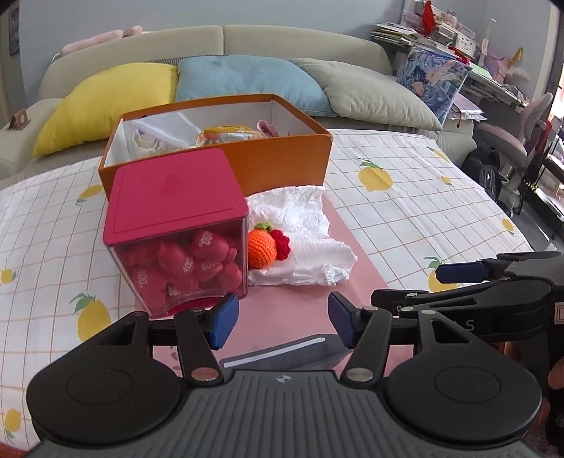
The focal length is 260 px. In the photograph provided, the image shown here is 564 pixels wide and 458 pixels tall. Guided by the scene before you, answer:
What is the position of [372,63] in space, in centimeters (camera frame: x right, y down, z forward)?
(52.0, -100.0, 122.6)

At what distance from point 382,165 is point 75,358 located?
1.912ft

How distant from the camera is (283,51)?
107.1 cm

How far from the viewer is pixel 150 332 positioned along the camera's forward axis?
8.2 cm

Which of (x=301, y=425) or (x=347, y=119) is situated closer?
(x=301, y=425)

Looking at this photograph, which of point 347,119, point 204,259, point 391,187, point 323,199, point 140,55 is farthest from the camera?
point 140,55

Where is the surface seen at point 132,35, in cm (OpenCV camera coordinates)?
(-75.3, -100.4, 85.8)

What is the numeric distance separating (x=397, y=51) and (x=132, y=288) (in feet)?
5.948

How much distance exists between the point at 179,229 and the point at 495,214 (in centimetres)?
64.1

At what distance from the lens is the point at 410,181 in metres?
0.497

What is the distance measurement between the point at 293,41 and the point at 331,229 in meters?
1.201

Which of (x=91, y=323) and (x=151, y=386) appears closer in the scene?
(x=151, y=386)

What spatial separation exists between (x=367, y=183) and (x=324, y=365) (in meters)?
0.348

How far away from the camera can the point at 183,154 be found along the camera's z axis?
25.4 centimetres

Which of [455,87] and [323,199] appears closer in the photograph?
[323,199]

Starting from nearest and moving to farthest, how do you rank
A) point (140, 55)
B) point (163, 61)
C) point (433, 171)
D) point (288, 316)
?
point (288, 316), point (433, 171), point (163, 61), point (140, 55)

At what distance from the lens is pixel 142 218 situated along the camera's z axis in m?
0.183

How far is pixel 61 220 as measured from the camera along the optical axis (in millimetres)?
325

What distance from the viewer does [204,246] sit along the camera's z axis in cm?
21.4

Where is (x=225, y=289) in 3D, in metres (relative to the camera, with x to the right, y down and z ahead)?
(-0.058, 0.054, 0.257)

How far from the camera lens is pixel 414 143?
2.139 ft

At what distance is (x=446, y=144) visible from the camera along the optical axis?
2.836 ft

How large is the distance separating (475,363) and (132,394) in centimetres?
9.0
